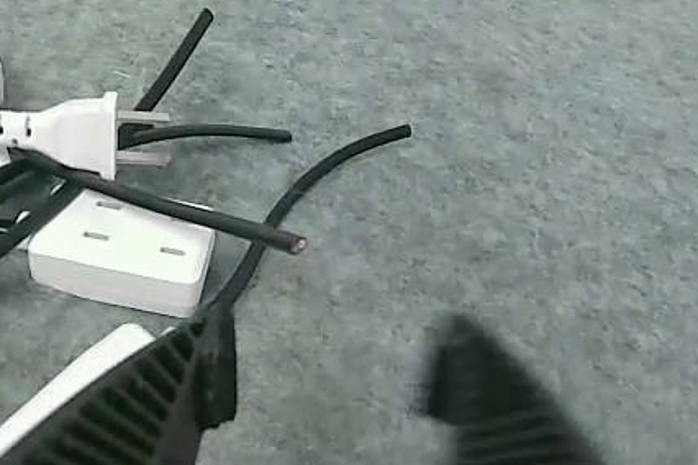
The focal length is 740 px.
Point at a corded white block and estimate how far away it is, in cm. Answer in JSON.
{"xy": [112, 251], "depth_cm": 20.5}
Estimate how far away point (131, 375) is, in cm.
10.0
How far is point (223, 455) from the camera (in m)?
0.190
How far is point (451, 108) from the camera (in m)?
0.291
